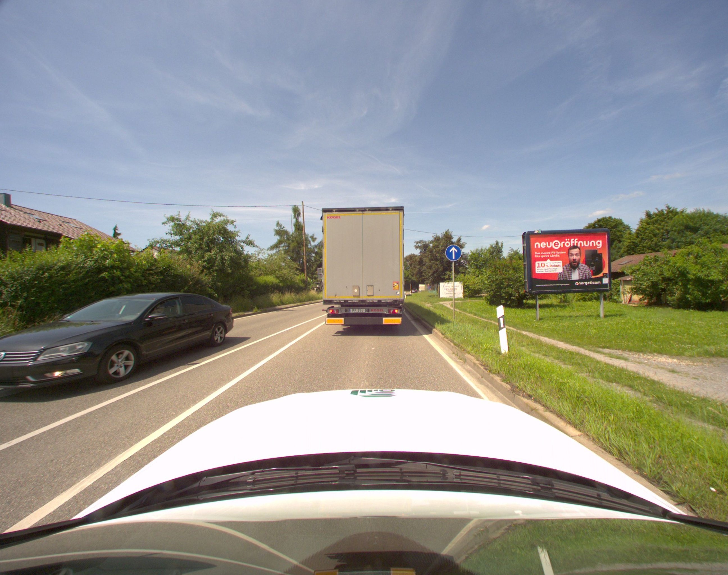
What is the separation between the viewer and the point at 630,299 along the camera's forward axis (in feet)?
62.8

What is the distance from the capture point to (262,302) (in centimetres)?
1987

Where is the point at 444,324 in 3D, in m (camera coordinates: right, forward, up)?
(2.39, 8.67, -1.23)

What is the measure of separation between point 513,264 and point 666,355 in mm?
12995

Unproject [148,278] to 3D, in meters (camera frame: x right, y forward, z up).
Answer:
(-8.92, 11.00, 0.27)

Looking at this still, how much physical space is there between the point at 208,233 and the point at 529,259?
1732cm

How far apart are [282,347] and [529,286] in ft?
35.8

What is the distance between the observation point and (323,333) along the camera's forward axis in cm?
898

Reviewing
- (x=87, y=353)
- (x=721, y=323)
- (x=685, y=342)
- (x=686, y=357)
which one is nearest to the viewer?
(x=87, y=353)

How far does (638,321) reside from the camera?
10.7 meters

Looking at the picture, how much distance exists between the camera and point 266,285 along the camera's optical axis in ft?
73.1

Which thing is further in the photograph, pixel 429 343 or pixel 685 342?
pixel 685 342

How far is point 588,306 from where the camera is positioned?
56.8 ft

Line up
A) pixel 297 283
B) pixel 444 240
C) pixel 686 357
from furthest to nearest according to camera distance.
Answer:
pixel 444 240
pixel 297 283
pixel 686 357

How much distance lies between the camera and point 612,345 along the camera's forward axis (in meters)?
7.92

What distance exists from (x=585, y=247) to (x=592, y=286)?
1762 mm

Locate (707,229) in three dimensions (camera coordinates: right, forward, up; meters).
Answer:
(41.10, 33.07, 6.81)

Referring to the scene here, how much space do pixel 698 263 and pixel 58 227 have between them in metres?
47.0

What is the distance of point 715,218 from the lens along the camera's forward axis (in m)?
33.8

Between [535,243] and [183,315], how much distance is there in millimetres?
13470

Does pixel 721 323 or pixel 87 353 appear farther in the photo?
pixel 721 323

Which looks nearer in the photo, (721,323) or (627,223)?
(721,323)

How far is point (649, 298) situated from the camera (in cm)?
1698
